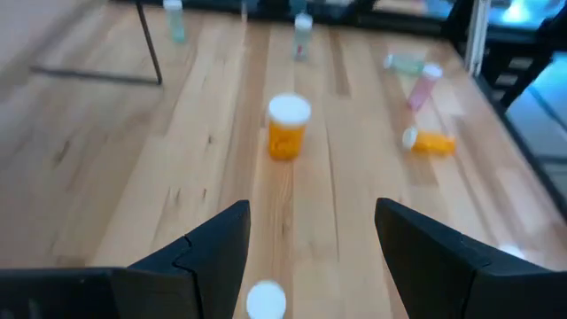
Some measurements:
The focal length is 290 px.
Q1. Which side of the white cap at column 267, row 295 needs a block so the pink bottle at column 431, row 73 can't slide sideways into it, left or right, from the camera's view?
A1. right

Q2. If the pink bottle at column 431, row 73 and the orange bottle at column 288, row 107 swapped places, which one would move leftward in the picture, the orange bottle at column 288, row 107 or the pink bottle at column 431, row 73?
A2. the pink bottle

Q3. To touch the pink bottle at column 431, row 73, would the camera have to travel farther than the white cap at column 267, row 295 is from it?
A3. yes

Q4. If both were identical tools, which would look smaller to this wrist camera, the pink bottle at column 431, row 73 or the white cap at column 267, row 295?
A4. the pink bottle

